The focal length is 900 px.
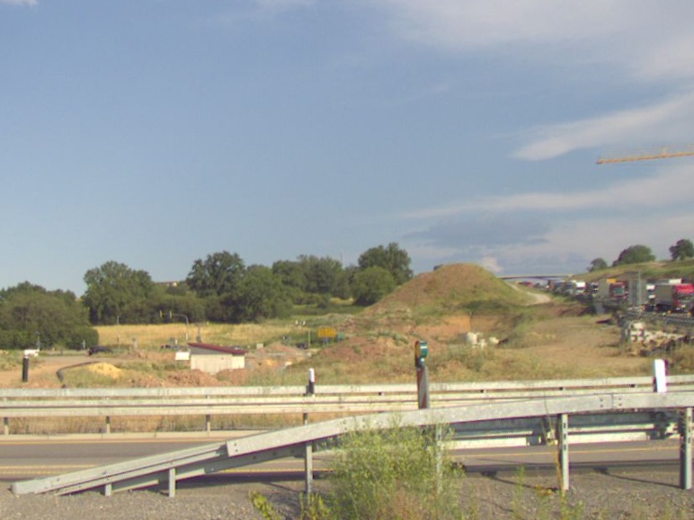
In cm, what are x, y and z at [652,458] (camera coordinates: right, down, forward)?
(376, 247, 1221)

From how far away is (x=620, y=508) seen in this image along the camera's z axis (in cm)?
935

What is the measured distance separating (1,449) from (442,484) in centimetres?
920

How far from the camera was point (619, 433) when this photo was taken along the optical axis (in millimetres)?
10260

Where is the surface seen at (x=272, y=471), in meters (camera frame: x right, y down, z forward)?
(-0.87, 2.44, 10.55)

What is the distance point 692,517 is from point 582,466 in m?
1.84

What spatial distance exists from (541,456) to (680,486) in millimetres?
2383

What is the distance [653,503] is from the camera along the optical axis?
9550 millimetres

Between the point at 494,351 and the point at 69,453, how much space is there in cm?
3429

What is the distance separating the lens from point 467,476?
27.1ft

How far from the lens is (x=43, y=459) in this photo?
12.8 metres

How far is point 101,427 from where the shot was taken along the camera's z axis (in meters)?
18.6

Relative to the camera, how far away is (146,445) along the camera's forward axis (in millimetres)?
15440

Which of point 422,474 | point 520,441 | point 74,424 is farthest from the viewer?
point 74,424

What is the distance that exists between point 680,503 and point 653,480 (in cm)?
90

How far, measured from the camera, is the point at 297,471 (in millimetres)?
10779

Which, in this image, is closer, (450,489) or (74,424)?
(450,489)

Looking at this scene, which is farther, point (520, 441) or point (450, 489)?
point (520, 441)

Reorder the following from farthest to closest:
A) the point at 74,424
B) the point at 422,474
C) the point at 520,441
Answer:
the point at 74,424
the point at 520,441
the point at 422,474

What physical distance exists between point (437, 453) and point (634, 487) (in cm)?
313

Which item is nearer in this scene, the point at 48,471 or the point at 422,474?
the point at 422,474

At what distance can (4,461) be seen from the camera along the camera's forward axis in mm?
12118

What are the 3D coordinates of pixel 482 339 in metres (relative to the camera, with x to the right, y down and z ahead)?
(6.35, 3.86, 45.96)
